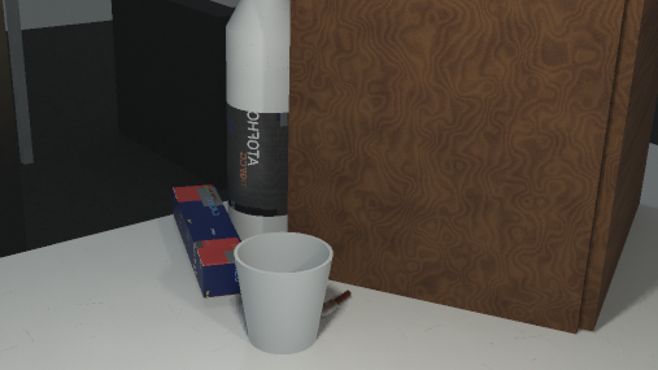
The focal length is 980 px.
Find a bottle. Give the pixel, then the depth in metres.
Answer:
(258, 100), 0.999 metres

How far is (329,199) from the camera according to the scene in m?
0.967

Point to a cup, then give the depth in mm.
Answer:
[283, 296], 830 mm

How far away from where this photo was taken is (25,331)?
35.01 inches

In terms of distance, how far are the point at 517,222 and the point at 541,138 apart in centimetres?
8.6

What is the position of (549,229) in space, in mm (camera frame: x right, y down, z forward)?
(202, 40, 883)

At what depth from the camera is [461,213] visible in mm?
914

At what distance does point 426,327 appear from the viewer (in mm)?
911

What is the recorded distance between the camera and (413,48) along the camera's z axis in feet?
2.886

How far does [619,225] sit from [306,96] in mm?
341

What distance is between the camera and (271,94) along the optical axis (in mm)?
996

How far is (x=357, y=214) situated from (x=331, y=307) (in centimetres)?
9.6

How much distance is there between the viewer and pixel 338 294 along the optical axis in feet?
3.183

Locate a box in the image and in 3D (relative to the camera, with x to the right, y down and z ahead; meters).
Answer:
(208, 238), at (-0.122, 0.054, 1.000)

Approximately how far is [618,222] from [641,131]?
0.130 meters

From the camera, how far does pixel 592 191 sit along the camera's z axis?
2.804 ft

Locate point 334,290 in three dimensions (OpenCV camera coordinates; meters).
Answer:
(0.005, 0.106, 0.978)
